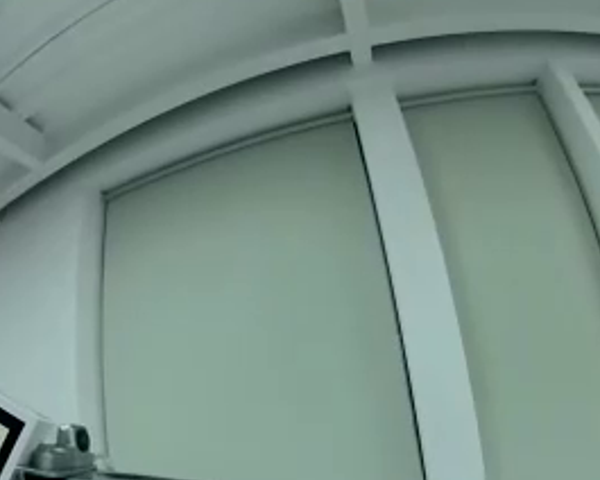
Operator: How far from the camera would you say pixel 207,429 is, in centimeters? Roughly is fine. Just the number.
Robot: 144
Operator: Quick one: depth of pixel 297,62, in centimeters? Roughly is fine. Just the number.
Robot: 185
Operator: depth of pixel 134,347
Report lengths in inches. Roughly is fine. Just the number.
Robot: 69
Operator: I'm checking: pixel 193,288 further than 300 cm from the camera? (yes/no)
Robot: No
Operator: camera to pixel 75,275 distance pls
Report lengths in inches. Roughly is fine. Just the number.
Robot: 73
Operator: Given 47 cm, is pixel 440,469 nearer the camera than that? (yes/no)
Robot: No
